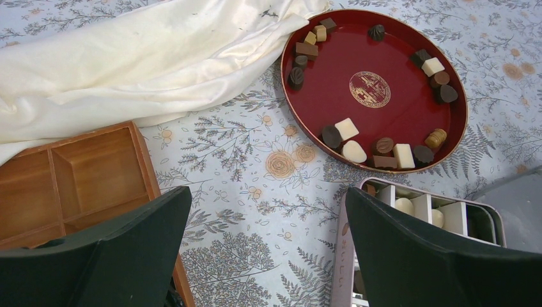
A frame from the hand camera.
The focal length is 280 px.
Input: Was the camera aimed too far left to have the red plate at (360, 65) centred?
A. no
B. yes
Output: B.
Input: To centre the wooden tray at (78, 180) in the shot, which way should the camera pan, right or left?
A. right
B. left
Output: B.
